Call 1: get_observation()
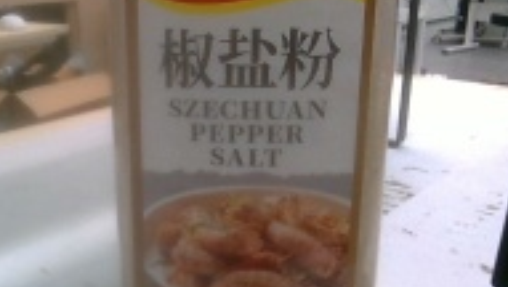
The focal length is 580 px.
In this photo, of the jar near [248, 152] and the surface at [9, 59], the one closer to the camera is the jar near [248, 152].
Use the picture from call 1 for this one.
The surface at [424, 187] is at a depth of 37.2 cm.
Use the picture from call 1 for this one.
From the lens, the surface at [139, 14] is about 13.4 cm away.
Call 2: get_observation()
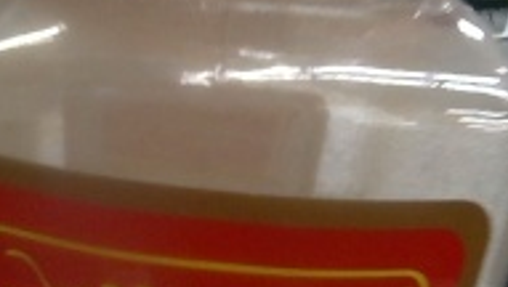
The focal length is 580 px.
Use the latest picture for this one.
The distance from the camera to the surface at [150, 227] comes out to 4.3 cm.
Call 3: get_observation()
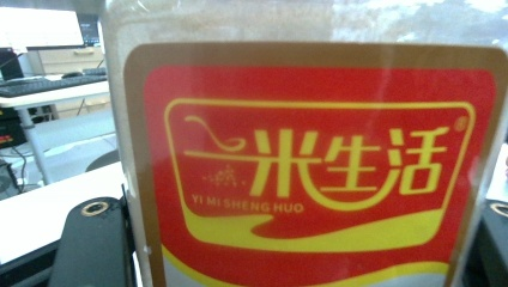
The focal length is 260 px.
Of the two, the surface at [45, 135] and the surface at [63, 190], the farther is the surface at [45, 135].
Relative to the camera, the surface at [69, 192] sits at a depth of 32.4 cm.
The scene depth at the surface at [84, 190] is 32.7 cm.
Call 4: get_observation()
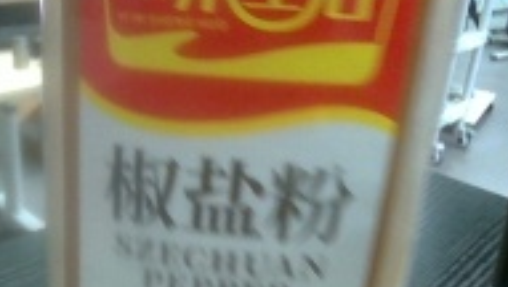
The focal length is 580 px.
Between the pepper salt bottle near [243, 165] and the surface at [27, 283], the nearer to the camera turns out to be the pepper salt bottle near [243, 165].
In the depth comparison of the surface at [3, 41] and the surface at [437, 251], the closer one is the surface at [437, 251].
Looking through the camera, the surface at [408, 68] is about 9.4 cm away.
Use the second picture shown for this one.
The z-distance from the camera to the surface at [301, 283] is 4.6 cm.
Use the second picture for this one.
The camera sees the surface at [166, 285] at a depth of 4.5 cm.
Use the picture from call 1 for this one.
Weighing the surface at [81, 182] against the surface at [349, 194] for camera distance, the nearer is the surface at [349, 194].
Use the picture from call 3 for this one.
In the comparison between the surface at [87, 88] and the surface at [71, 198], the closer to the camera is the surface at [71, 198].
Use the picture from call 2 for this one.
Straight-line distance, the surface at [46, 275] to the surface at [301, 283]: 2.0 cm.
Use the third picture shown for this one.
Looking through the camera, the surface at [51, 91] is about 106.5 cm away.
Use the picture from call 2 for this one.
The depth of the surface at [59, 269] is 4.4 cm.
